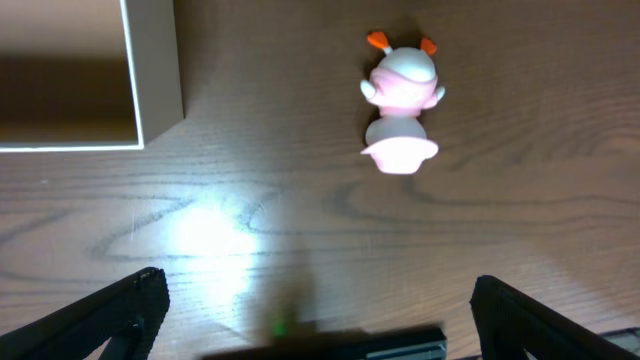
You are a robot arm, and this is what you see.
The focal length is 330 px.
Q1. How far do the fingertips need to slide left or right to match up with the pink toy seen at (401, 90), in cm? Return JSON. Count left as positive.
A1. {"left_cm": -6.7}

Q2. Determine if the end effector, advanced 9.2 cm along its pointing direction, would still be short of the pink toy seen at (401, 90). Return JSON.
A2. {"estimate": true}

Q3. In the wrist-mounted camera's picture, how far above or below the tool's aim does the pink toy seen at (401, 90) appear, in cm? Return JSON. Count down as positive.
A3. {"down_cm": -2.7}

